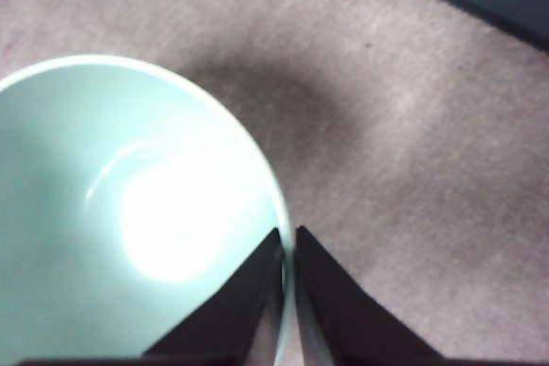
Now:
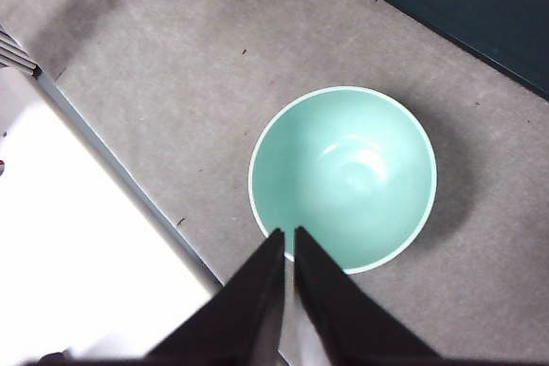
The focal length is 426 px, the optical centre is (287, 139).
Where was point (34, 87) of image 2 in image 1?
out of view
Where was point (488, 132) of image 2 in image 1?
[392, 97]
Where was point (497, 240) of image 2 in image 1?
[425, 294]
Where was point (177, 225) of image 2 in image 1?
out of view
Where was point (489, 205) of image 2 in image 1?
[407, 232]
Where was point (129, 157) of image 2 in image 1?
out of view
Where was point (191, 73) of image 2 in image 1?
out of view
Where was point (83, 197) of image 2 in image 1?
out of view
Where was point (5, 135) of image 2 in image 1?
out of view
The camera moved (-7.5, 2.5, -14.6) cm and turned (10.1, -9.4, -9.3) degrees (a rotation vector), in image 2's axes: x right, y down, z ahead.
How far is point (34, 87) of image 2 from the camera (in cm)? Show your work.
Same point in image 1: out of view, so can't triangulate
Depth: about 45.8 cm
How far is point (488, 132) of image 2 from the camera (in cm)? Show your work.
Same point in image 1: (392, 97)
Lens distortion: small
Corrected for the turn = (392, 97) rotated by (-10.1, 9.4, 9.3) degrees = (470, 196)
Shift in y = 196 - 132 = 64 px
Pixels from centre = 196 - 139 = 57 px
Depth = (focal length * move down - pixels from centre * move ahead) / shift = (426 * 2.5 - 57 * (-14.6)) / 64 = (1065 - (-832.2)) / 64 = 1897.2 / 64 = 29.6 cm
